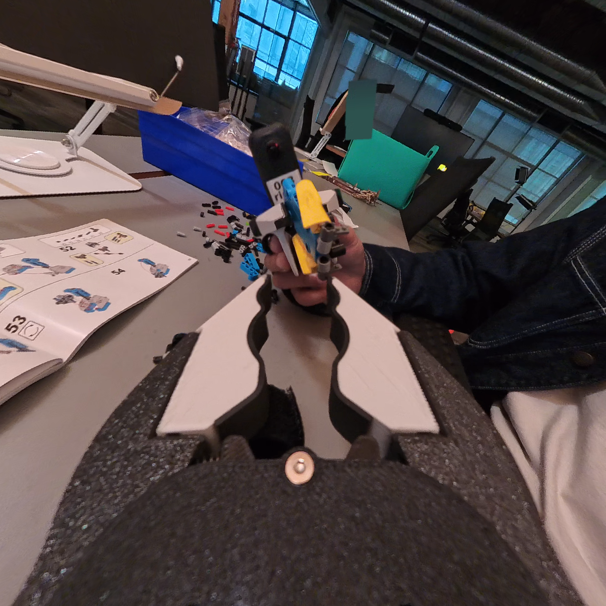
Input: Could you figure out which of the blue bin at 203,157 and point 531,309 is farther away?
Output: My answer is the blue bin at 203,157.
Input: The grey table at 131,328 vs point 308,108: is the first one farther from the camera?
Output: no
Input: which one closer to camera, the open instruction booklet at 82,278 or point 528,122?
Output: The open instruction booklet at 82,278 is closer to the camera.
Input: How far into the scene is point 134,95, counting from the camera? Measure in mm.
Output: 310 mm or so.
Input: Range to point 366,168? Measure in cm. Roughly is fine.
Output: I'd say 128 cm.
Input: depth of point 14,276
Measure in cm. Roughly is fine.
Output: Point 14,276 sits about 20 cm away.
